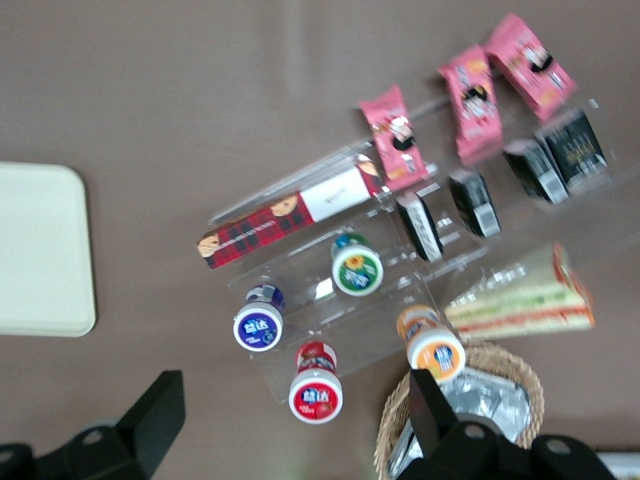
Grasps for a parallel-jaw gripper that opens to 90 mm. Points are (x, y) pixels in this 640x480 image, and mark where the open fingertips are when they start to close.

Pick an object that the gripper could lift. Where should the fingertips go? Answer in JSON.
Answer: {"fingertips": [[442, 212], [500, 192]]}

